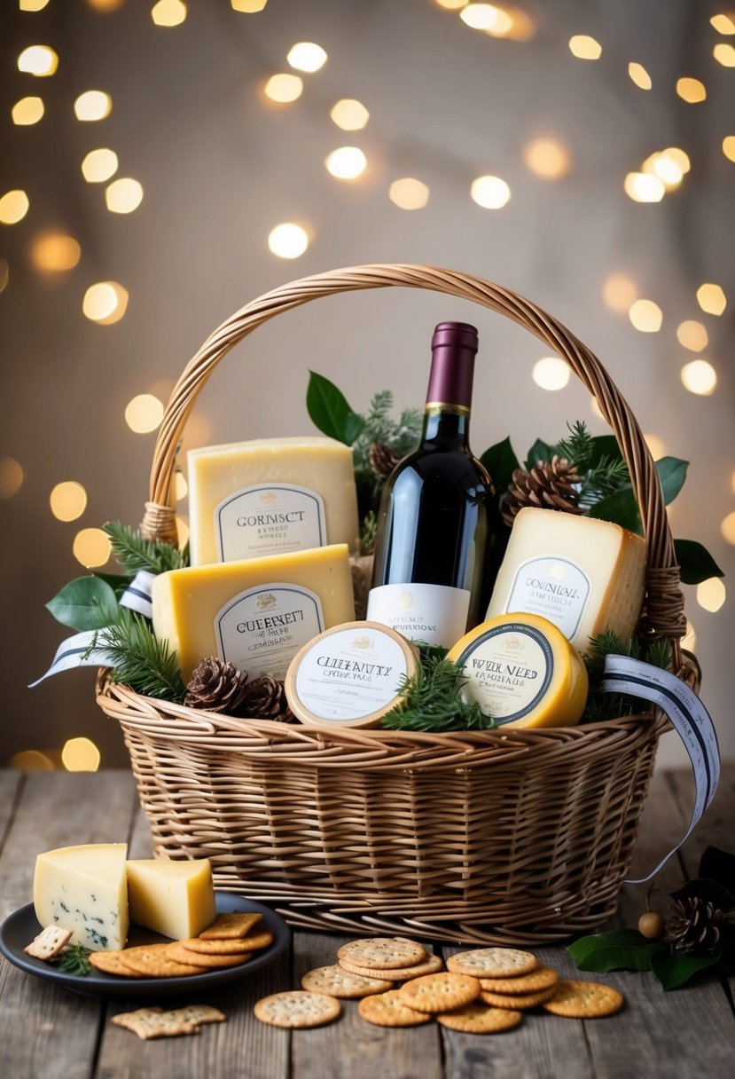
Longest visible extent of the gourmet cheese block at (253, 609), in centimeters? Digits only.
12.5
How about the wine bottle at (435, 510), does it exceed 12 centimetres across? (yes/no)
No.
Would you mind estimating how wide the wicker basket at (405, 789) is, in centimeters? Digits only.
38.1
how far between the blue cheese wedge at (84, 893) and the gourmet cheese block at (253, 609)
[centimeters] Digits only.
20.4
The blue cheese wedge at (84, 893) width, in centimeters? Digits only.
5.4
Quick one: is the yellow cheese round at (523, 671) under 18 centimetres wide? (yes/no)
Yes.
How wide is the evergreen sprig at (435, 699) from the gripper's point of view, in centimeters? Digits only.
5.4
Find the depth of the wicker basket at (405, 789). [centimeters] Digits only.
89.4
